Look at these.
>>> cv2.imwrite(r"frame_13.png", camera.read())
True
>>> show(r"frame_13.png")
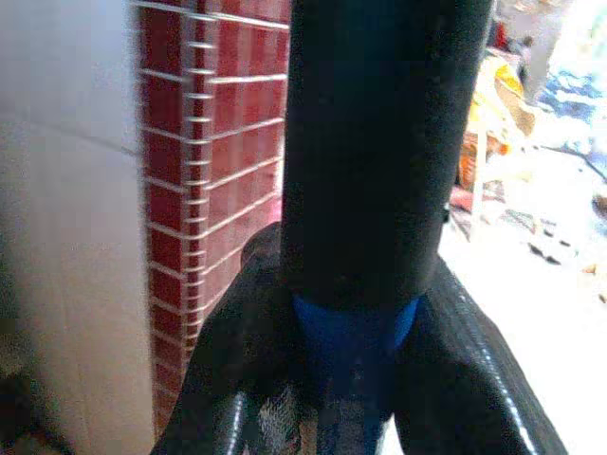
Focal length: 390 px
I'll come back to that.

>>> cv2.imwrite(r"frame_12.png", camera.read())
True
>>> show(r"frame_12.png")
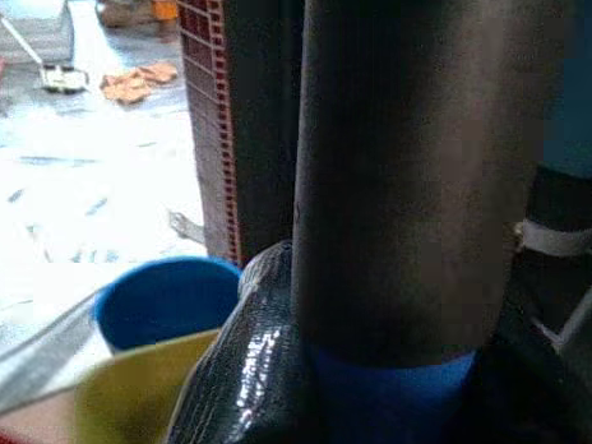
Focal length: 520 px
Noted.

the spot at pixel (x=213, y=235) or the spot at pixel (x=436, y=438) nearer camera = spot at pixel (x=436, y=438)
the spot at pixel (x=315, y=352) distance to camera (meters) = 0.060
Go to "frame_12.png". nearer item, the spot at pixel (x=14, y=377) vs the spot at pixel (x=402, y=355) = spot at pixel (x=402, y=355)
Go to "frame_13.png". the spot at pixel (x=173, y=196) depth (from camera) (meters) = 0.368
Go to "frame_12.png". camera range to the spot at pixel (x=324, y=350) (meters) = 0.060
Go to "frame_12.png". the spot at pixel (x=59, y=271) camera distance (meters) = 1.356
